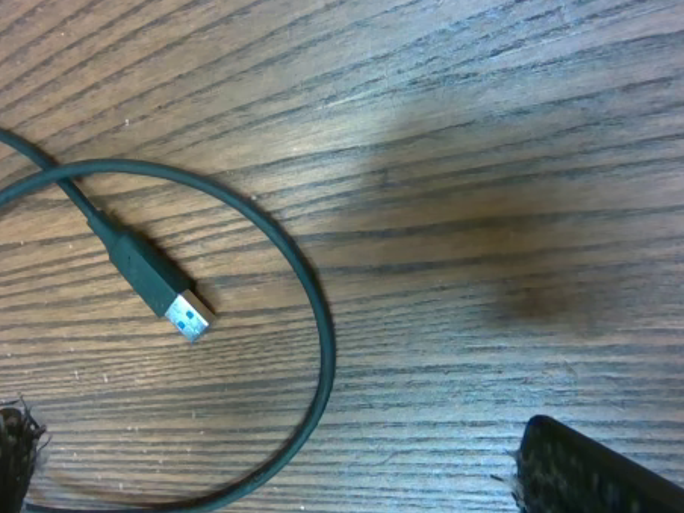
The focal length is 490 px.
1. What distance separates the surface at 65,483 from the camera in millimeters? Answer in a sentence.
Looking through the camera, the surface at 65,483 is about 177mm away.
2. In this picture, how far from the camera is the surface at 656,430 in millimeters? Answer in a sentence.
The surface at 656,430 lies at roughly 128mm from the camera.
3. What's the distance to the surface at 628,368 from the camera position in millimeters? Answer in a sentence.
From the look of it, the surface at 628,368 is 126mm from the camera.
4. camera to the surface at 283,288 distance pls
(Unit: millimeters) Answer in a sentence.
From the viewpoint of this photo, the surface at 283,288 is 141mm away.
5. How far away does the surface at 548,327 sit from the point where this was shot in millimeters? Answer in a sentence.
In camera coordinates, the surface at 548,327 has a depth of 128mm.
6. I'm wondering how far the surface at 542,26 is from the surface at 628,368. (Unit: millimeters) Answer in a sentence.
A straight line from the surface at 628,368 to the surface at 542,26 would be 83mm long.
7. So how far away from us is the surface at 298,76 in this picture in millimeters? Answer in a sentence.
The camera sees the surface at 298,76 at a depth of 129mm.
